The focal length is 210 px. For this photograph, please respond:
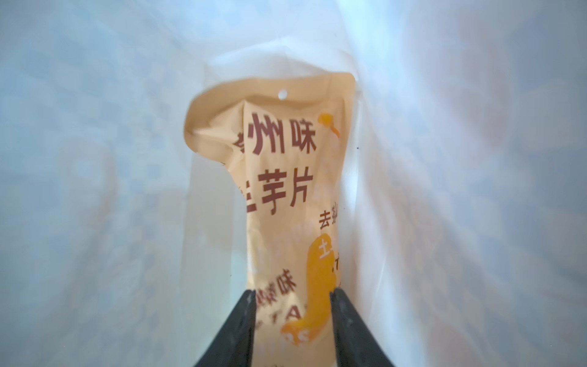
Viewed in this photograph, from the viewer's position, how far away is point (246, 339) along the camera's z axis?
0.253 feet

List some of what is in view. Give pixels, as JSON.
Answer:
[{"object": "tan snack packet", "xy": [286, 190]}]

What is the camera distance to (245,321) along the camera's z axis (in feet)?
0.251
